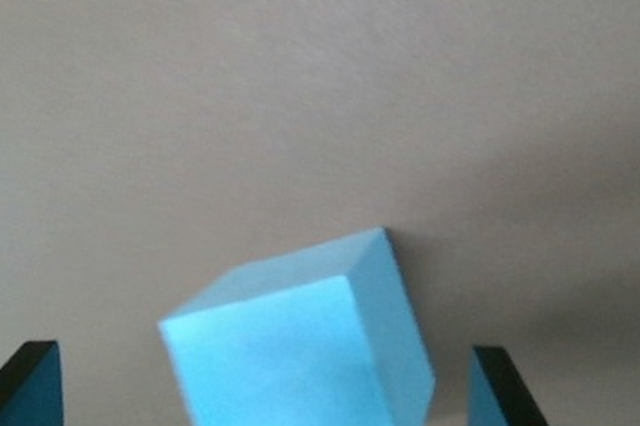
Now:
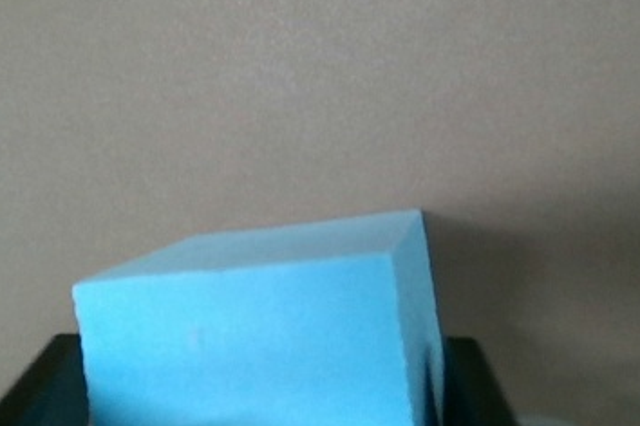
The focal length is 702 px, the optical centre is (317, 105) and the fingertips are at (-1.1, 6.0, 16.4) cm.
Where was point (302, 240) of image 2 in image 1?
[301, 266]
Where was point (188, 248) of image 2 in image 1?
[226, 281]
